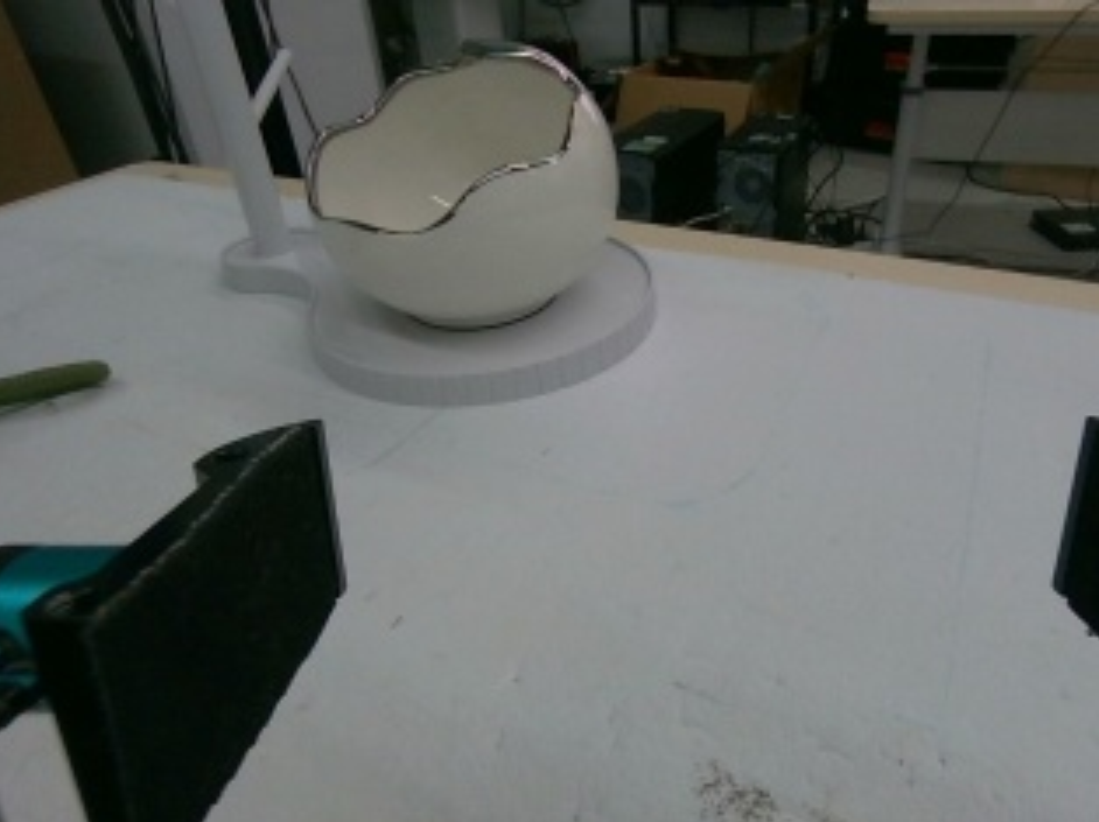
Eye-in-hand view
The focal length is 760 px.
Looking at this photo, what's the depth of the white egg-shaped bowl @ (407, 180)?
36.9cm
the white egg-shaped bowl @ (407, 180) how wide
12.3cm
